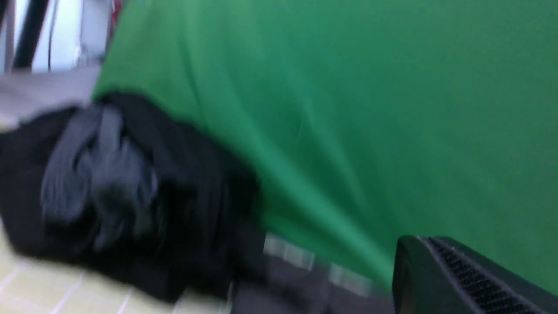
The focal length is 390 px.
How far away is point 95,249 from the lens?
37.6 cm

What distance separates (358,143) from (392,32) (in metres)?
0.14

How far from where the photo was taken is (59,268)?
0.39 meters

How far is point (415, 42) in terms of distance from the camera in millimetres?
453

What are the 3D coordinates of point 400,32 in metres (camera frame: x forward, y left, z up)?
(0.454, -0.138, 0.148)

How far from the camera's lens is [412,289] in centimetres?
10.0

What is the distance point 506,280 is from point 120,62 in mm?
539

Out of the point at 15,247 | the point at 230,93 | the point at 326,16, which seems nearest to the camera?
the point at 15,247

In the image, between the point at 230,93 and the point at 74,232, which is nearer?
the point at 74,232

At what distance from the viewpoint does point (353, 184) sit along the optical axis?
517 millimetres

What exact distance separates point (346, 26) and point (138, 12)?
0.27 metres

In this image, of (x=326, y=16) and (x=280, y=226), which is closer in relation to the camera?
(x=326, y=16)

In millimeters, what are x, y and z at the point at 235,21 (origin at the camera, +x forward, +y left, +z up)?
(505, 58, 179)

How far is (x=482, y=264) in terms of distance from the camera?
9.9 centimetres

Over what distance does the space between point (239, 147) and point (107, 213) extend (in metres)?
0.21

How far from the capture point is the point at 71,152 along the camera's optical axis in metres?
0.40

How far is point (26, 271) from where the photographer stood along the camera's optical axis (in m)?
0.36

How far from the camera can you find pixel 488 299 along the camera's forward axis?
88 mm

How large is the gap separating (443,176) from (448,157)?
0.97 inches

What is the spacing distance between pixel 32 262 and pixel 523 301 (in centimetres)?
41.6

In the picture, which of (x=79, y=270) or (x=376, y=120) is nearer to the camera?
(x=79, y=270)

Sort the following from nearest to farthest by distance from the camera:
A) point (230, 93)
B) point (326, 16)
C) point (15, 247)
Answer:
point (15, 247)
point (326, 16)
point (230, 93)

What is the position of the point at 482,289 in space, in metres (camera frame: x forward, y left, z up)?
(0.090, -0.046, -0.029)
